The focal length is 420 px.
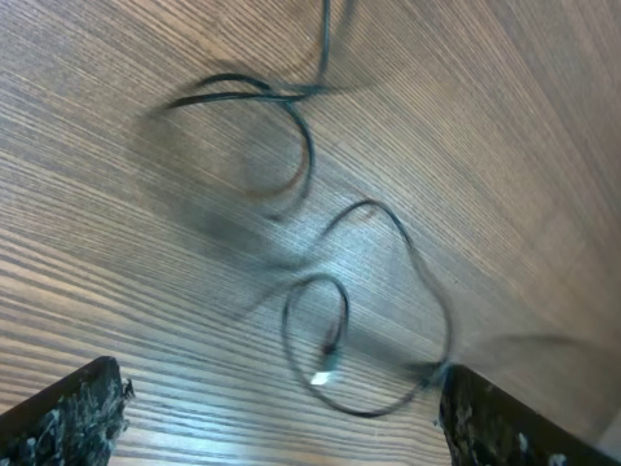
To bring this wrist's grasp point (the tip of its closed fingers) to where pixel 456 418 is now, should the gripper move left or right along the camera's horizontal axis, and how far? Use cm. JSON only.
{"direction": "right", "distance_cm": 3.7}

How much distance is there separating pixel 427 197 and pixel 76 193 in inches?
9.81

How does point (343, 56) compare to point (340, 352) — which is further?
point (340, 352)

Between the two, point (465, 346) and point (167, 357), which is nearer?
point (167, 357)

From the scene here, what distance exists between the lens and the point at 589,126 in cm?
41.9

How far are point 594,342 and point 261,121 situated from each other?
0.614m

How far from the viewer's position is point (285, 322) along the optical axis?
307 millimetres

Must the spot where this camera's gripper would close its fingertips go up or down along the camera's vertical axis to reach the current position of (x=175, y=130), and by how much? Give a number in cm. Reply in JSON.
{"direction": "up", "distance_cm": 8.9}

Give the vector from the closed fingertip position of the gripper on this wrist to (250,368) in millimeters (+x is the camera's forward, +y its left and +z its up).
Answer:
(209, 38, -65)

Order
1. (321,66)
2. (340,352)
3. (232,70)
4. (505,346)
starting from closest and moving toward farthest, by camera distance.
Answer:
(232,70), (321,66), (340,352), (505,346)

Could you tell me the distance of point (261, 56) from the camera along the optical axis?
0.758 feet

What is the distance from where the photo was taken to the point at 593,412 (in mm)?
723

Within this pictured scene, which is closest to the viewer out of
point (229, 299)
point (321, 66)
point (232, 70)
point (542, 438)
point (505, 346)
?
point (542, 438)

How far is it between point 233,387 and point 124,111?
20.2cm

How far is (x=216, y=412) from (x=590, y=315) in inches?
20.53

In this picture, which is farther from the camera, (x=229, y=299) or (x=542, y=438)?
(x=229, y=299)

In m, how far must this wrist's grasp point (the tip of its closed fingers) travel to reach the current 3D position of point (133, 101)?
0.170

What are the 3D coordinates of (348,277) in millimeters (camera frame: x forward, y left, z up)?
(324, -29, -34)

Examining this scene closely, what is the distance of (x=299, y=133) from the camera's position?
0.260 meters

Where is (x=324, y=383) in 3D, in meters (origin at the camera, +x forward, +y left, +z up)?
(0.352, -0.011, -0.126)

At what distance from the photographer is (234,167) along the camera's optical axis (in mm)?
245

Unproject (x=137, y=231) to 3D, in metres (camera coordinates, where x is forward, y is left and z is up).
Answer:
(0.228, 0.096, 0.001)

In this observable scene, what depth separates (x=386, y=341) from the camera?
0.374 m

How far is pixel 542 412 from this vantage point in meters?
0.611

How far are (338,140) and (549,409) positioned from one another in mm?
572

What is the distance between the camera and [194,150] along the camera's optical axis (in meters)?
0.230

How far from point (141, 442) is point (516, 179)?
37.4cm
